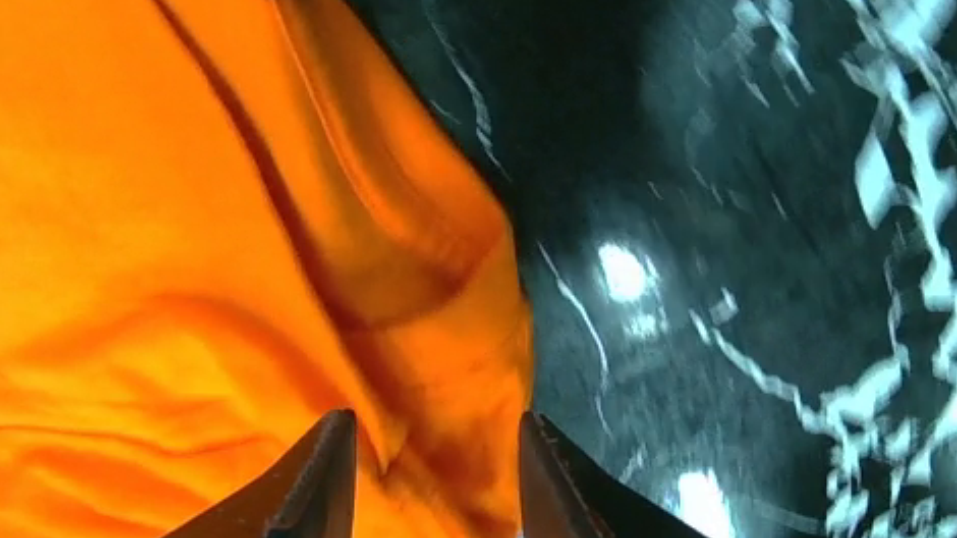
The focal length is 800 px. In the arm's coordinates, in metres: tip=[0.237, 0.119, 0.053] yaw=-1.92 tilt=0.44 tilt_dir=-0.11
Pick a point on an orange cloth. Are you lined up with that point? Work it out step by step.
Orange cloth: pixel (125, 212)
Going straight down, the gripper lands at: (453, 350)
Gap right in the picture ≈ -0.073 m
Gap up in the picture ≈ 0.030 m
Picture right, in the arm's axes = (cos(yaw), sin(yaw)) = (cos(-1.92), sin(-1.92)) = (-0.342, -0.940)
Picture up, in the arm's axes = (-sin(yaw), cos(yaw)) = (0.940, -0.342)
Move = gap right * picture right + gap up * picture up = -0.073 * (-0.342, -0.940) + 0.030 * (0.940, -0.342) = (0.053, 0.058) m
Target = tip + move = (0.237, 0.119) + (0.053, 0.058) = (0.290, 0.177) m
Length of the move = sqrt(0.053^2 + 0.058^2) = 0.079 m
Lined up (within 0.02 m)? 0.079 >= 0.02, so no
